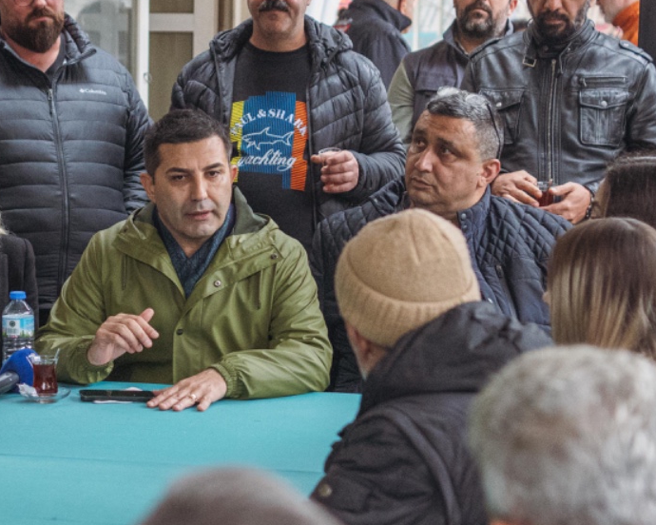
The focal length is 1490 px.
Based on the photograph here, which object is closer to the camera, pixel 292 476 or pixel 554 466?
pixel 554 466

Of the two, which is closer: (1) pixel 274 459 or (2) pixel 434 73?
(1) pixel 274 459

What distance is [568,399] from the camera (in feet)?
5.01

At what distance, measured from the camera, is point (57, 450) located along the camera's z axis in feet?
11.3

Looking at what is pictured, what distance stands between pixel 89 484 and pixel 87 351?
1138mm

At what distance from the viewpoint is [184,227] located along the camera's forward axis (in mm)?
4215

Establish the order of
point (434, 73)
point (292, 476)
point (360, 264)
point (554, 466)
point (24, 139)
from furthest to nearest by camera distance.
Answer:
point (434, 73) → point (24, 139) → point (292, 476) → point (360, 264) → point (554, 466)

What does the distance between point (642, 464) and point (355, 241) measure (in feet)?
4.01

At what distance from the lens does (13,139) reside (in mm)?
4976

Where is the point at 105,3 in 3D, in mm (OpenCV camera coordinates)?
(-1499, -1740, 9996)

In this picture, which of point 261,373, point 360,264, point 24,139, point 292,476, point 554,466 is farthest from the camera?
point 24,139

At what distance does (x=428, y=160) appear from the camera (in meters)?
4.42

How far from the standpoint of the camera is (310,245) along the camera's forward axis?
493 cm

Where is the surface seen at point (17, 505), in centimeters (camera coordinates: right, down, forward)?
(-62, 49, 295)

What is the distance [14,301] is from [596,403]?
2.97m

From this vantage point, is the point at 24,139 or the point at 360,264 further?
the point at 24,139

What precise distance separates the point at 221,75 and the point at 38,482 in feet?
7.48

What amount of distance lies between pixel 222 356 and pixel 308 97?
1.16 m

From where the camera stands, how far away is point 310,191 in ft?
16.5

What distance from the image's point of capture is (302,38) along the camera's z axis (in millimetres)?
5140

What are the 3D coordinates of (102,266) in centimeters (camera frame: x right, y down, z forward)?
(-66, 1, 432)

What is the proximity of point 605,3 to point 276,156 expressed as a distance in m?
3.68

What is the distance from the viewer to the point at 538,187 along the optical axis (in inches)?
192
